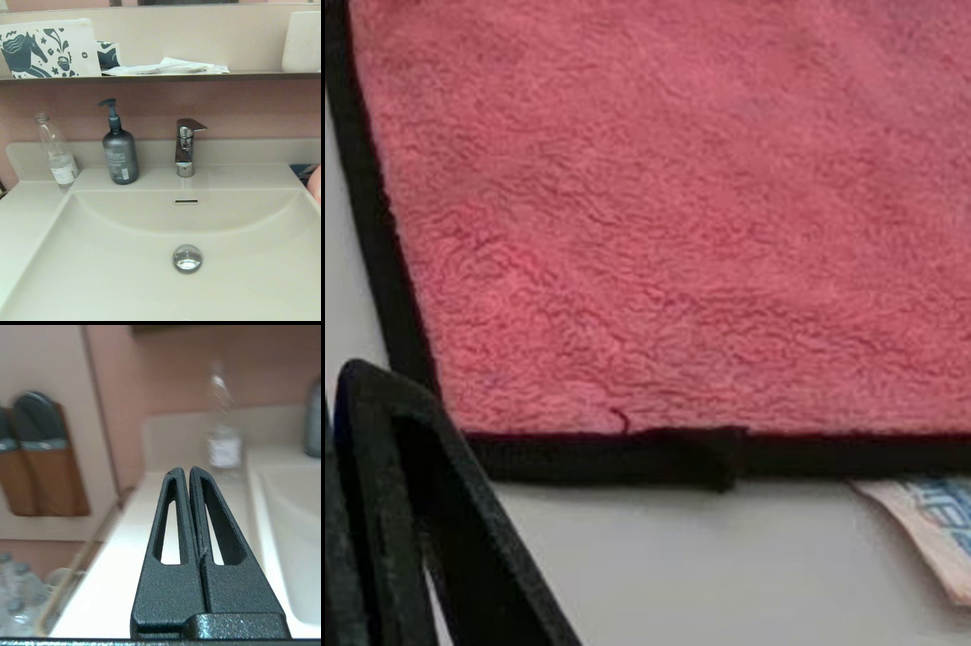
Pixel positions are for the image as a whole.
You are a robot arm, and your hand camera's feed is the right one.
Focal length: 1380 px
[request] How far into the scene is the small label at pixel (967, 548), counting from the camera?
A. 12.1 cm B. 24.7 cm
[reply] B. 24.7 cm
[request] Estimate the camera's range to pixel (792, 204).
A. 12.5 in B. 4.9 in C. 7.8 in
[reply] A. 12.5 in
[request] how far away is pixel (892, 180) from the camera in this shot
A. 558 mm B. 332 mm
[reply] B. 332 mm
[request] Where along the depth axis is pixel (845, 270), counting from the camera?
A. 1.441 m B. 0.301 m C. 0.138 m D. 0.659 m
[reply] B. 0.301 m
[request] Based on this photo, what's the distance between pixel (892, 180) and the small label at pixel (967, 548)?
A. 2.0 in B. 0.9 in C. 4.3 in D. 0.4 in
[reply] C. 4.3 in
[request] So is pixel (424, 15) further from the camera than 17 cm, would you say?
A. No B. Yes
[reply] B. Yes
